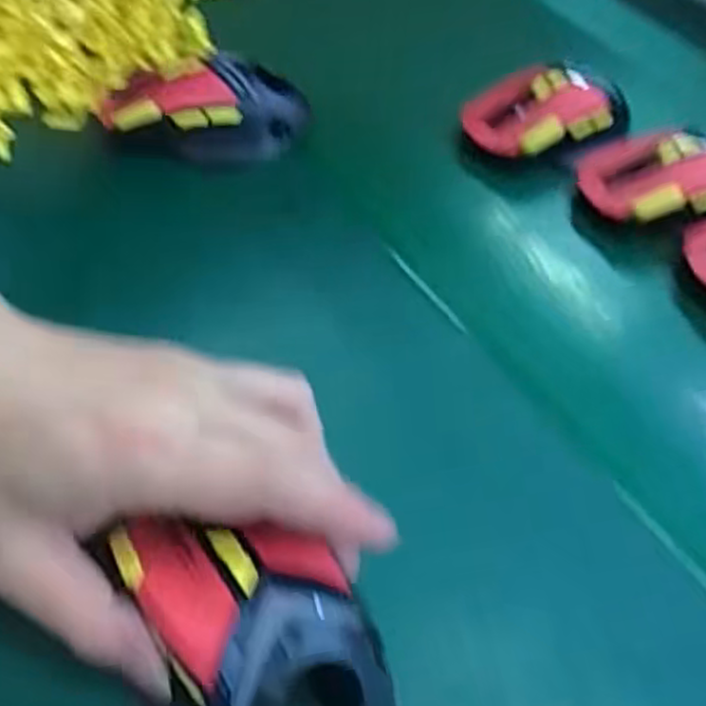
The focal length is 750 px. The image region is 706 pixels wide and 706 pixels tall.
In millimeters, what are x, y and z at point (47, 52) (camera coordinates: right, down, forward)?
(-177, -175, 434)

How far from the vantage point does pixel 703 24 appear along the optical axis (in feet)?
1.853

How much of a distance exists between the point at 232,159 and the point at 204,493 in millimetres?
246

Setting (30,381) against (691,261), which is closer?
(30,381)

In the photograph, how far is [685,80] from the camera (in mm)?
572

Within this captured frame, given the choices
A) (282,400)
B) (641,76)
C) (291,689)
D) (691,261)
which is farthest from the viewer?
(641,76)

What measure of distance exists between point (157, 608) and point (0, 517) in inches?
2.19

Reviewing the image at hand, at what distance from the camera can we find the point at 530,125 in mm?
435

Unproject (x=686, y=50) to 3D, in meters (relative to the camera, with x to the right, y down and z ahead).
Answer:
(0.254, -0.230, 0.570)

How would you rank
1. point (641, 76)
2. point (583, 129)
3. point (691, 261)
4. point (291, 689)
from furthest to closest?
point (641, 76)
point (583, 129)
point (691, 261)
point (291, 689)

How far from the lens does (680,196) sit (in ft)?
1.313

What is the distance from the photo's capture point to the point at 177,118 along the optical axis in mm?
404

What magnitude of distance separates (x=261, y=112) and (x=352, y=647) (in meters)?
0.293

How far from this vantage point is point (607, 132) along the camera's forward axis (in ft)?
1.462

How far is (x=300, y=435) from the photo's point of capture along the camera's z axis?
0.254 metres

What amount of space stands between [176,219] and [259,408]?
22.2 centimetres

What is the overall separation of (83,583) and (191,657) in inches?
1.66

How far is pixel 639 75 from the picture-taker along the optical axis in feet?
1.860

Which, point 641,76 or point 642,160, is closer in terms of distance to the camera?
point 642,160

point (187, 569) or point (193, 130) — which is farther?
point (193, 130)

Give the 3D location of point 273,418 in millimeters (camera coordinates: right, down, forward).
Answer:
(-27, 22, 252)

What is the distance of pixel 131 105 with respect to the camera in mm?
401

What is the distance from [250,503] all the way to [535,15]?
473mm
